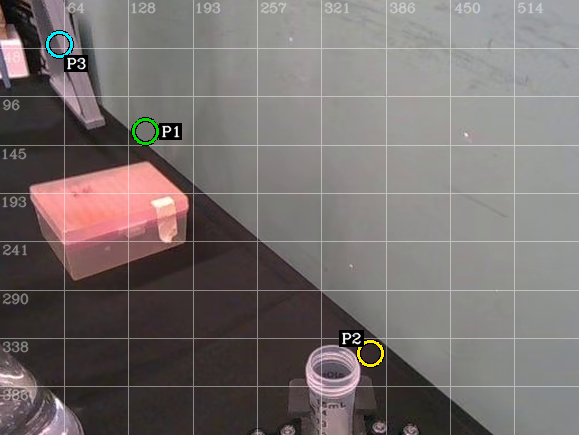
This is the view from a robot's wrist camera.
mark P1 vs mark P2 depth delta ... 106.7 centimetres
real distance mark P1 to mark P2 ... 125.0 centimetres
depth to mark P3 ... 57.0 centimetres
